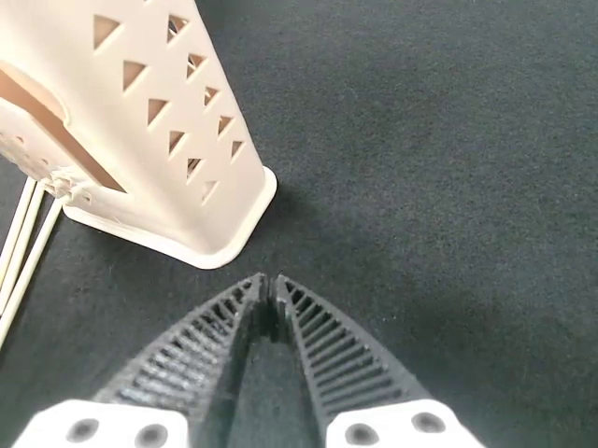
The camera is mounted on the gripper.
**So is the basket at <178, 122> further from the camera than 10 cm, would you say? Reply YES or NO.**
YES

**What depth does the camera see the spot at pixel <351, 220> at?**
20.3 cm

**depth of the spot at pixel <44, 298>**
23.3 cm

**How much distance separates the camera from the spot at pixel <354, 243>?**
19.6 cm

**Measure the straight-line distance from the spot at pixel <219, 161> to the basket at <178, 122>.**
2.7 cm

